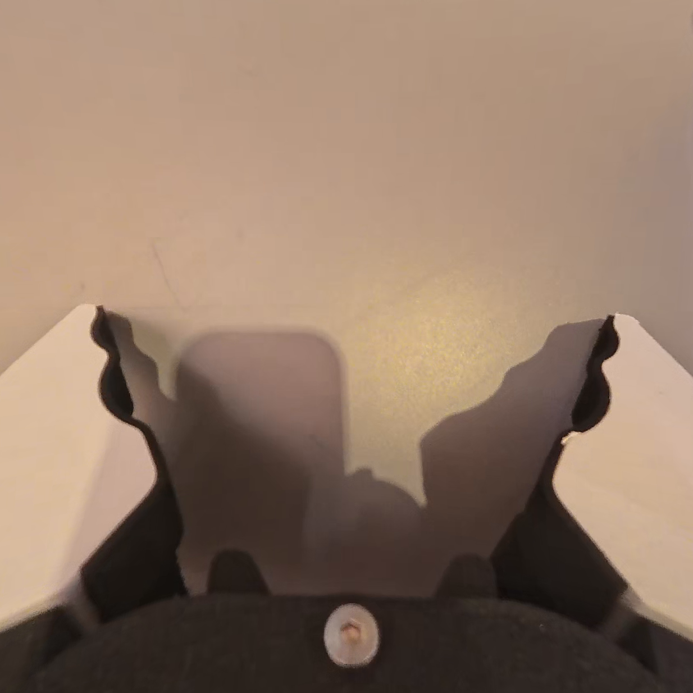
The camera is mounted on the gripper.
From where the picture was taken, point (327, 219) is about 0.135 metres away.
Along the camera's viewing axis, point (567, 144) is 0.135 metres out.
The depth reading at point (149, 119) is 0.137 metres.
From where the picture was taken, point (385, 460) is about 0.131 metres away.
